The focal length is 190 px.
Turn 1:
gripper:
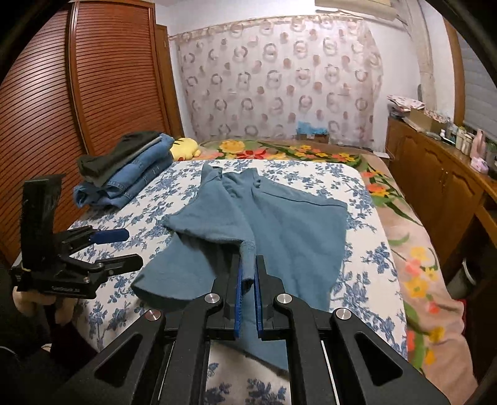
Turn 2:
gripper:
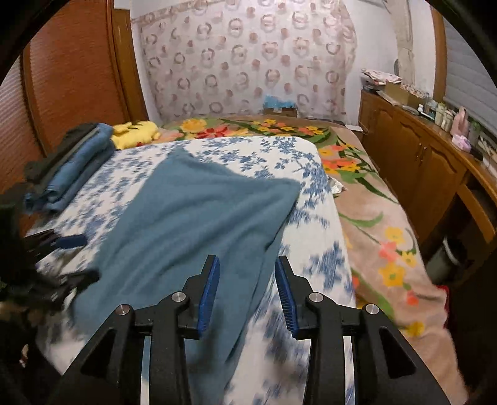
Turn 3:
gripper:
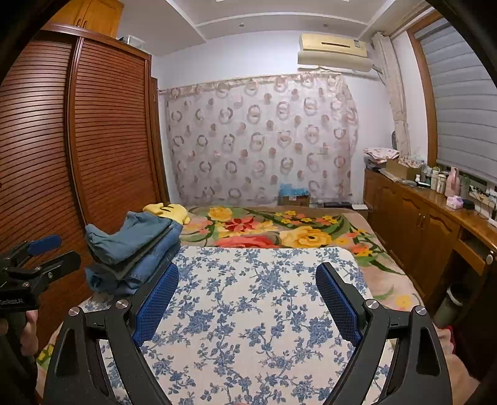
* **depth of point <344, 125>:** 1.8 m
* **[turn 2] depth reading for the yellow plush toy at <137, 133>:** 1.0 m
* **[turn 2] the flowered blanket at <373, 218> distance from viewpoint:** 0.5 m
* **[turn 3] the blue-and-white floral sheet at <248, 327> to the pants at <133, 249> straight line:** 0.3 m
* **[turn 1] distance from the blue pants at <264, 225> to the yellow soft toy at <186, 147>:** 1.1 m
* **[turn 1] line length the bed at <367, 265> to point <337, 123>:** 2.0 m
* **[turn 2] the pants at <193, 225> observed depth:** 0.2 m
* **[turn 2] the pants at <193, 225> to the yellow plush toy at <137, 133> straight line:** 1.1 m
